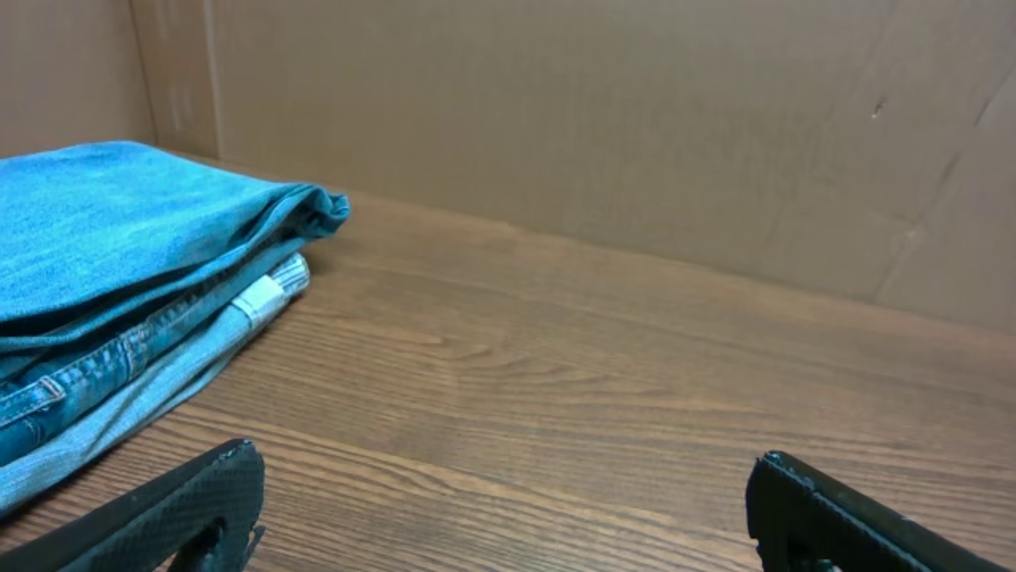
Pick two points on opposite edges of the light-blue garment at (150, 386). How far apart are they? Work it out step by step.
Actual size ≈ 2.7 cm
Endpoints: (141, 373), (168, 409)
Size in pixels = √((168 − 141)² + (409 − 373)²) = 45 px
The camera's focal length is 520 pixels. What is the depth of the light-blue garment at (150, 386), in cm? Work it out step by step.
Depth = focal length × actual size / size in pixels = 520 × 2.7 / 45 = 31.2 cm
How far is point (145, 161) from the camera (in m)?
0.418
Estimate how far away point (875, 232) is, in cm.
58.2
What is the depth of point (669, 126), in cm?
55.6
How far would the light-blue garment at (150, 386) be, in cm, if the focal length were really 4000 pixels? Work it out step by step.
Depth = focal length × actual size / size in pixels = 4000 × 2.7 / 45 = 240.0 cm
